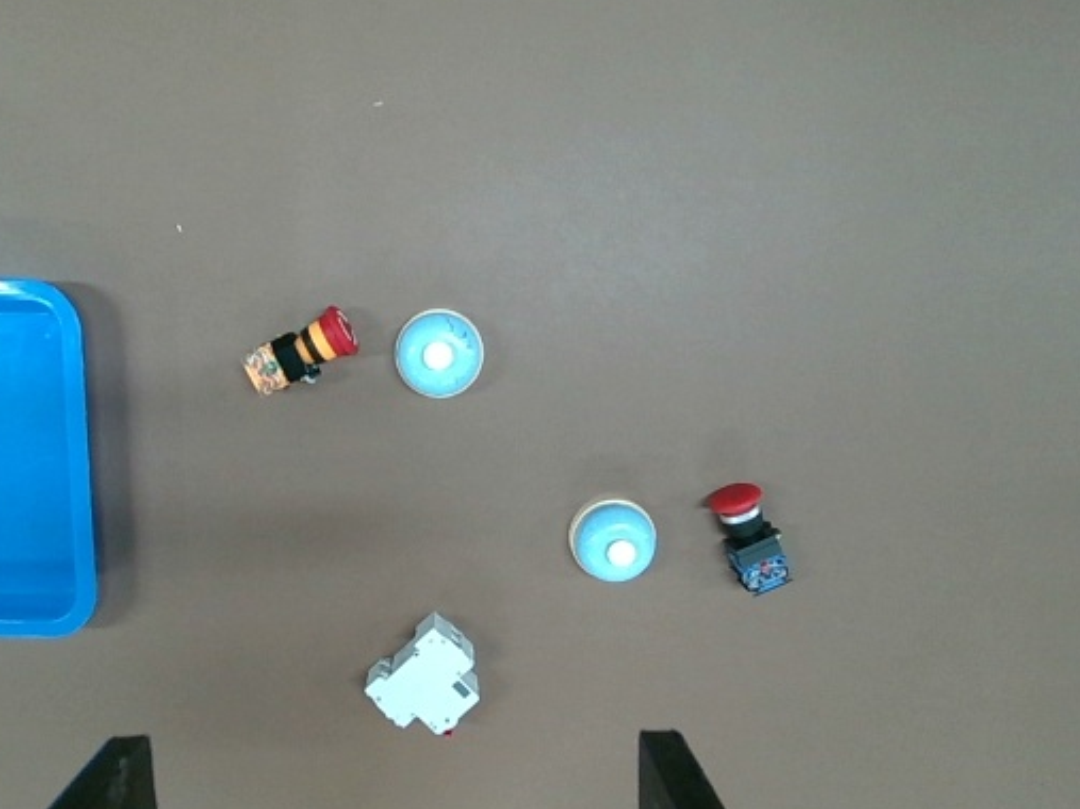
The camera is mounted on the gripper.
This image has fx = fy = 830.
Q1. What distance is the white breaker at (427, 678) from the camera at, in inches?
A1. Depth: 24.1 in.

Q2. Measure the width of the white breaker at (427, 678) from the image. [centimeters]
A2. I'd put it at 8.4 cm.

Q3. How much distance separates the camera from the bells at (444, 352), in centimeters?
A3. I'd estimate 56.8 cm.

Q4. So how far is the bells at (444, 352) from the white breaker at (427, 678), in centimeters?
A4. Looks like 24.1 cm.

